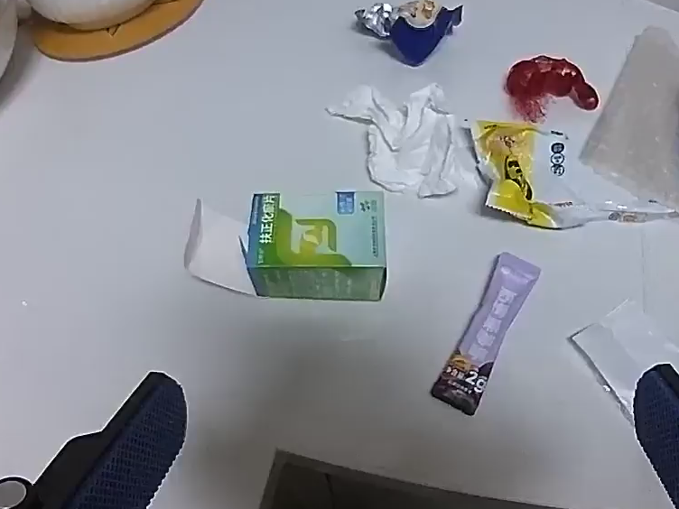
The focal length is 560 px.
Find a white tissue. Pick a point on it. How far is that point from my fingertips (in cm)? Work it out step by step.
Where the fingertips would meet: at (407, 373), depth ≈ 13.1 cm
White tissue: at (421, 150), depth ≈ 36.1 cm
Ahead = object depth − fingertip depth = 36.1 − 13.1 = 23.0 cm
Right of the fingertips ≈ 0.8 cm
Down from the fingertips ≈ -8.6 cm
Total distance = √(ahead² + right² + down²) = √(23.0² + 0.8² + (-8.6)²) = 24.6 cm
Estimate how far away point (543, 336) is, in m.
0.322
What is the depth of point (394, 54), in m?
0.455
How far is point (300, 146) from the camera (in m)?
0.387
